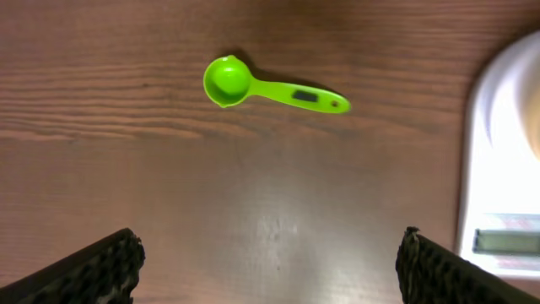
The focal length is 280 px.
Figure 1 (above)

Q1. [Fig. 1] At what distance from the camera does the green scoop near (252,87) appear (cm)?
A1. 26.3 centimeters

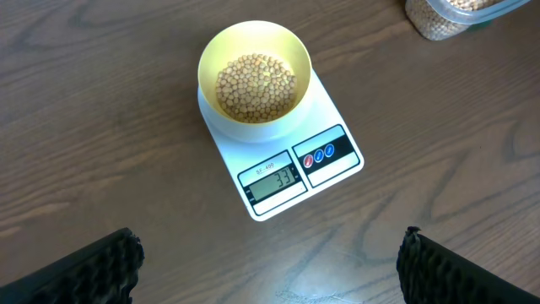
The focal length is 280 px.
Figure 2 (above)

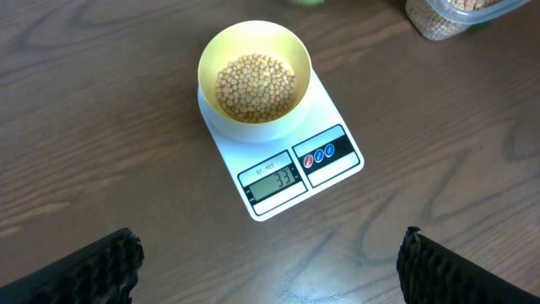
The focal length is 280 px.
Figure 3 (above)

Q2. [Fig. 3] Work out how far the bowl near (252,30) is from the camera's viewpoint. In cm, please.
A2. 30.3 centimeters

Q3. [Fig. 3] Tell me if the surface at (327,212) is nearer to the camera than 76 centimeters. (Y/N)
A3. Y

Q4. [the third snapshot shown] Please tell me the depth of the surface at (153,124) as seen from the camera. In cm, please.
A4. 35.9 centimeters

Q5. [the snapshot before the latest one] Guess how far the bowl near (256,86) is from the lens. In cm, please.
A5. 31.7 centimeters

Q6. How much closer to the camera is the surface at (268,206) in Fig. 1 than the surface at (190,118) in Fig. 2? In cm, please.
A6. 7.0 centimeters

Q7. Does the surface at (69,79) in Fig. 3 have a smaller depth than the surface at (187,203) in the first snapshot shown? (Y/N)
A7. N

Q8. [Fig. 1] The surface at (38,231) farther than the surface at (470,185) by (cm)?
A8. 8.3 centimeters

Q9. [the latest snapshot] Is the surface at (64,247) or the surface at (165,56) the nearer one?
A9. the surface at (64,247)

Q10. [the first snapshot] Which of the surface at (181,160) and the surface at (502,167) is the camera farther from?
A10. the surface at (181,160)

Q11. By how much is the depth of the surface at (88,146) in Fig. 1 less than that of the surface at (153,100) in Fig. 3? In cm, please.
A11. 5.5 centimeters

